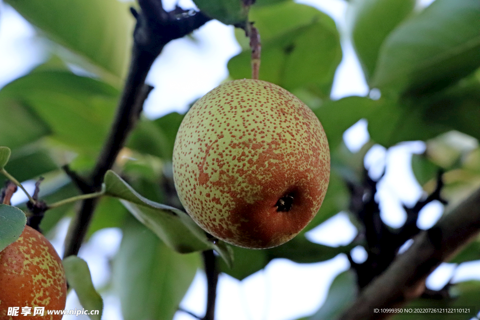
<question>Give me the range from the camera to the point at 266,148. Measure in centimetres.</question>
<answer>27.1 centimetres</answer>
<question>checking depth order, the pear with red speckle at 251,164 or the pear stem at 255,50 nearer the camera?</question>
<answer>the pear with red speckle</answer>
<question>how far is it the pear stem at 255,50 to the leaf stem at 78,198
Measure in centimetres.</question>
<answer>10.7 centimetres</answer>
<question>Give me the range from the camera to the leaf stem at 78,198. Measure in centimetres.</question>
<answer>32.6 centimetres</answer>
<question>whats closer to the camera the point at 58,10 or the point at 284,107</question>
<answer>the point at 284,107</answer>
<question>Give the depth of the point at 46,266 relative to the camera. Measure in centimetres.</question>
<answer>29.1 centimetres</answer>
